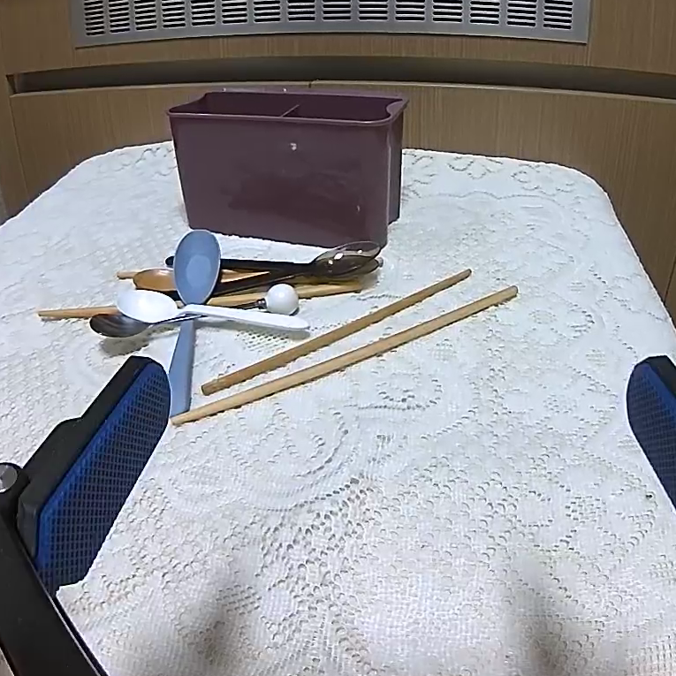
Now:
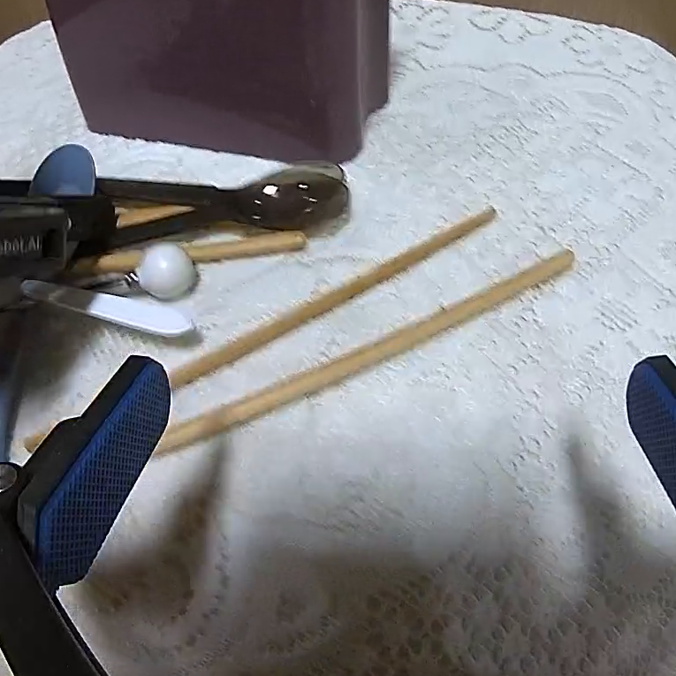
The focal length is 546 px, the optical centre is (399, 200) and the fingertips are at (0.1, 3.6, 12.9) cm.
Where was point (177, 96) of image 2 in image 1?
[261, 209]
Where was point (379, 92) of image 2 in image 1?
[395, 210]
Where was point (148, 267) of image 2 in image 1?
[272, 296]
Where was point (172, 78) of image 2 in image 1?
[258, 197]
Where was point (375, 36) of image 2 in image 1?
[394, 175]
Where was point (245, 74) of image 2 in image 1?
[316, 195]
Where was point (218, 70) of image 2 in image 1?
[299, 191]
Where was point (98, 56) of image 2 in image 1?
[205, 178]
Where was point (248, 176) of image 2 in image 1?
[317, 255]
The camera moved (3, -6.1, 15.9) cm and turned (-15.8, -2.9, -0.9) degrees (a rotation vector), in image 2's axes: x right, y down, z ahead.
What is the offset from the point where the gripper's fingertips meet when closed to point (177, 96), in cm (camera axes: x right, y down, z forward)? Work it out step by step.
Same point in image 1: (261, 209)
Lens distortion: too large to triangulate
Depth ≈ 25.4 cm
Right of the camera ≈ -11.1 cm
Down from the camera ≈ -5.2 cm
Offset = (right, down, depth) - fingertips = (-11.1, -5.2, 25.4) - (0.1, 3.6, 12.9) = (-11.2, -8.8, 12.5) cm
If I closed now, would that point be between the fingertips? no
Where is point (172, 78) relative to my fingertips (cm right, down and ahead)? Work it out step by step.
Same point in image 1: (258, 197)
Lens distortion: too large to triangulate
Depth ≈ 24.7 cm
Right of the camera ≈ -11.1 cm
Down from the camera ≈ -6.0 cm
Offset = (right, down, depth) - fingertips = (-11.1, -6.0, 24.7) - (0.1, 3.6, 12.9) = (-11.2, -9.6, 11.8) cm
If I closed now, would that point be between the fingertips? no
